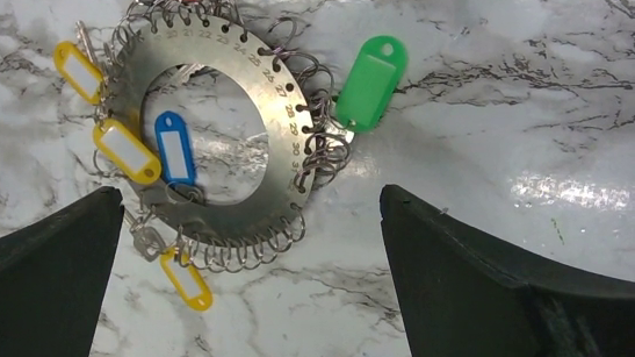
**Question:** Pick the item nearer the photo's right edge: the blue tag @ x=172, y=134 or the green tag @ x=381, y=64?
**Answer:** the green tag

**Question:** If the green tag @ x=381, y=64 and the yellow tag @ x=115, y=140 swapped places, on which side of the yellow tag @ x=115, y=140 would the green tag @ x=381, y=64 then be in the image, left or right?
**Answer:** left

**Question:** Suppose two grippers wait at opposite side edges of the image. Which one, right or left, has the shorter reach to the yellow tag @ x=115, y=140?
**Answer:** left

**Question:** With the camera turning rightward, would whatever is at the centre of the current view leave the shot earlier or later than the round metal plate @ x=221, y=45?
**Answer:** later

